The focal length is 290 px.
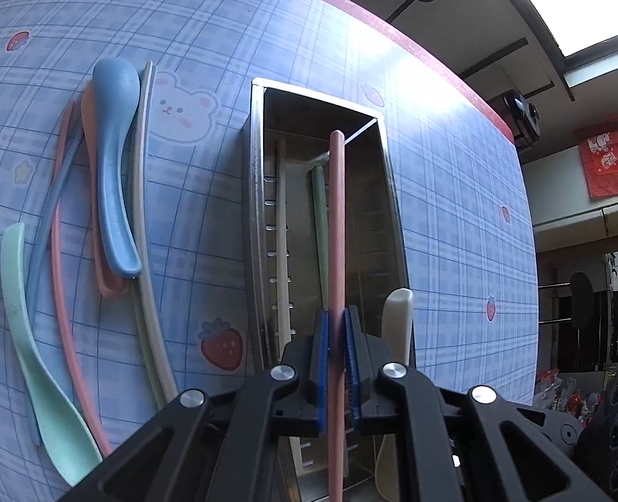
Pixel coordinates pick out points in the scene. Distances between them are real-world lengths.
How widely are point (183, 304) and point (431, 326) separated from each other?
0.660 ft

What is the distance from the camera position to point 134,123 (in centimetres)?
13.6

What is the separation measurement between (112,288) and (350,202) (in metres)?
0.17

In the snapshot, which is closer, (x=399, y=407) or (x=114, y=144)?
(x=399, y=407)

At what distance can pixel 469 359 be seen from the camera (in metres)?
0.26

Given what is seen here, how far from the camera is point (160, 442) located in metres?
0.05

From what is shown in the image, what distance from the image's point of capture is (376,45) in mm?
278

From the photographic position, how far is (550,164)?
124.4 cm

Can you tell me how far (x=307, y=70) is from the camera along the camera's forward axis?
0.709 ft

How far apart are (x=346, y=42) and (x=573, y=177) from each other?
67.31 inches

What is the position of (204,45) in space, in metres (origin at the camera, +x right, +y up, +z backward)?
(-0.085, 0.158, -0.172)

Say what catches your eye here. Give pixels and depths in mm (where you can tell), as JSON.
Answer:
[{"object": "green chopstick", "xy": [320, 218], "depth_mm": 191}, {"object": "long steel tray", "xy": [257, 208], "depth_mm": 131}, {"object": "white chopstick", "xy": [281, 227], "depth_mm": 178}, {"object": "mint spoon", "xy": [30, 344]}, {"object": "blue spoon", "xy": [117, 157], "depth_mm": 124}, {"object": "white spoon", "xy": [398, 316]}]

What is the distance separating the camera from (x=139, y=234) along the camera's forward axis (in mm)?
129

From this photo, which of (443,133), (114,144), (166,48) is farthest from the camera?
(443,133)

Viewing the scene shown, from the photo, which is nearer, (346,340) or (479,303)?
(346,340)

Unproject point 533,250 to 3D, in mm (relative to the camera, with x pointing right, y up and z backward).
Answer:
(393, -1, -396)

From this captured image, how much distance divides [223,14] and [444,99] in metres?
0.30

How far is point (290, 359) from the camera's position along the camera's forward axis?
90 mm
